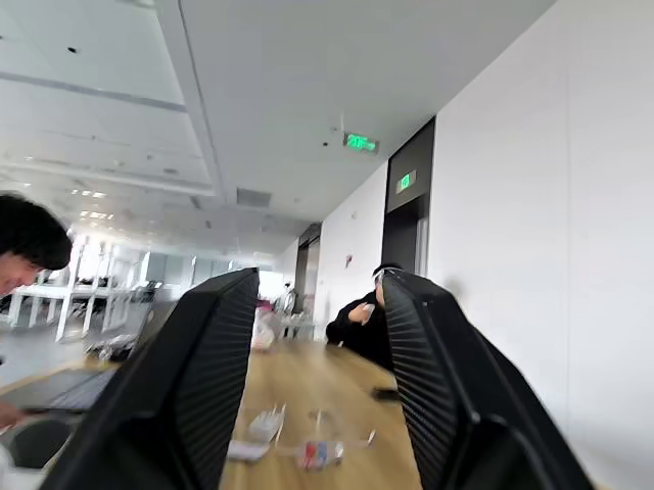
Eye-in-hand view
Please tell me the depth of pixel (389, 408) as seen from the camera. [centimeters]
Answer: 81.0 cm
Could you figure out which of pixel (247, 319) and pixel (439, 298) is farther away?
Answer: pixel (247, 319)
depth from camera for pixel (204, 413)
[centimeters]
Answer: 6.3 cm
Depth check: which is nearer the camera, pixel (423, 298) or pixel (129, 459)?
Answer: pixel (129, 459)
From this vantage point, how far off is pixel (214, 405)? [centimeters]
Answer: 6.6 cm
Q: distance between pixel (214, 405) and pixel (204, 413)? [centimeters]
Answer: 0.3 cm
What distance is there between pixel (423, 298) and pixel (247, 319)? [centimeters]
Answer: 4.9 cm
